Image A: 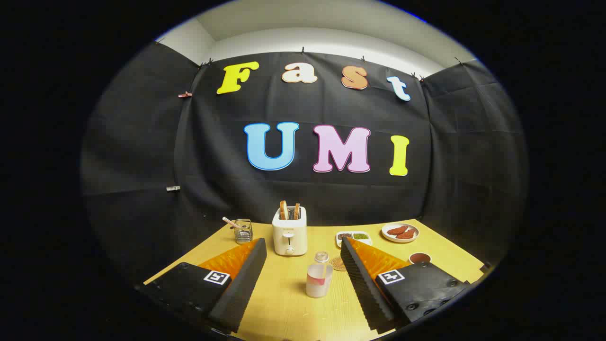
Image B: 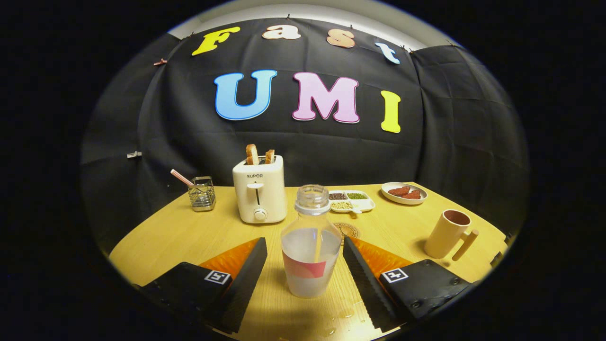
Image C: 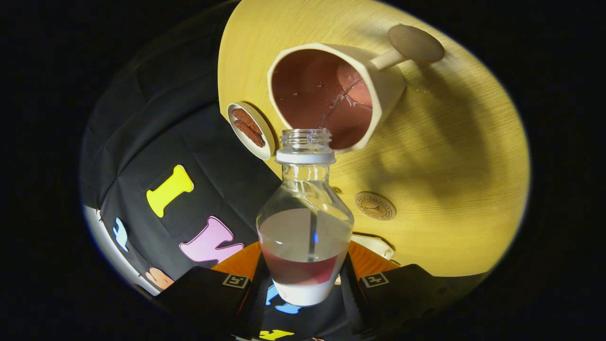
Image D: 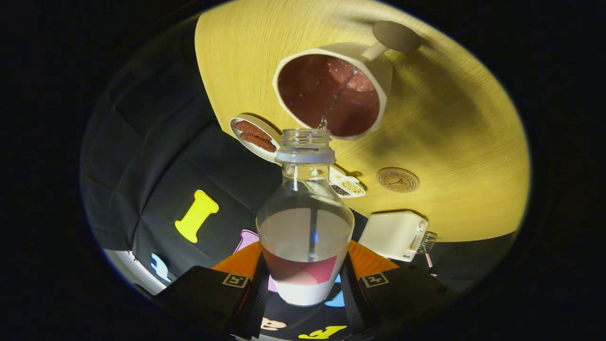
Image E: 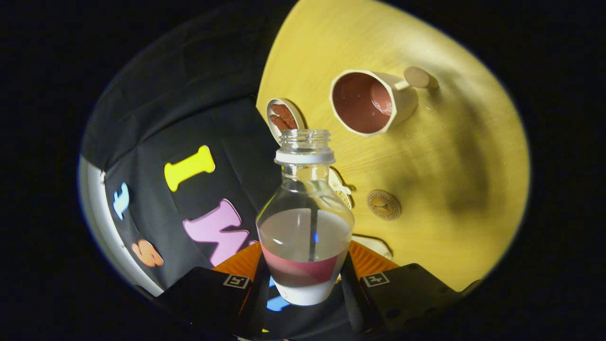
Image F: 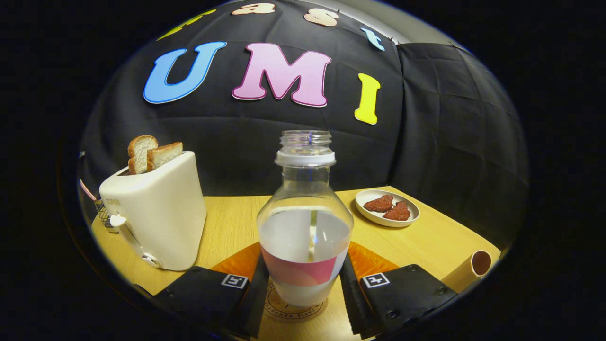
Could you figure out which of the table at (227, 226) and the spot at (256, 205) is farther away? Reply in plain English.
Of the table at (227, 226) and the spot at (256, 205), the one sitting further away is the spot at (256, 205).

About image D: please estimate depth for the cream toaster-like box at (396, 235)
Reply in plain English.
The cream toaster-like box at (396, 235) is at a depth of 32.5cm.

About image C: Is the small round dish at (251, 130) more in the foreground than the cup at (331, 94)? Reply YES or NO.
NO.

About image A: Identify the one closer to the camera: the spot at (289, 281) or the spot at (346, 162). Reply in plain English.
In the comparison between the spot at (289, 281) and the spot at (346, 162), the closer to the camera is the spot at (289, 281).

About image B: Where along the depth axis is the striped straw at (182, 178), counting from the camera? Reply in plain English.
The striped straw at (182, 178) has a depth from the camera of 33.5cm.

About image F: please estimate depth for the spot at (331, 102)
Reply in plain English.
The spot at (331, 102) is at a depth of 53.6cm.

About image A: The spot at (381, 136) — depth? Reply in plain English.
The picture puts the spot at (381, 136) at a depth of 87.0cm.

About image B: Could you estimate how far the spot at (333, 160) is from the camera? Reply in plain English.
The range from the camera to the spot at (333, 160) is 74.3cm.

